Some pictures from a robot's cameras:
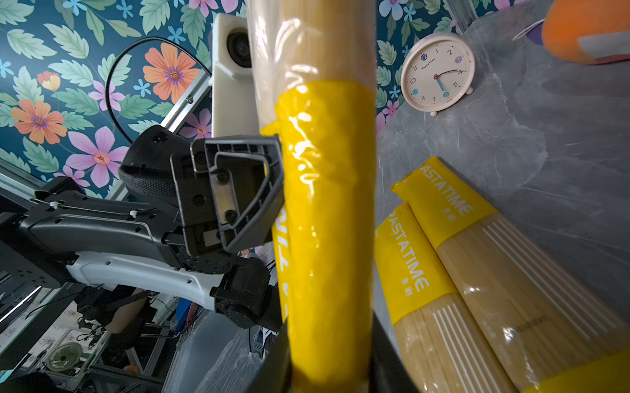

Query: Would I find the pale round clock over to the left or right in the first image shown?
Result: Right
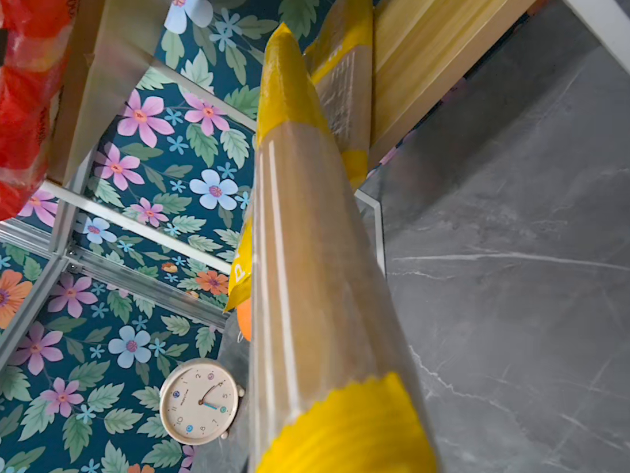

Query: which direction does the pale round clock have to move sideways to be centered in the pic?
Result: Right
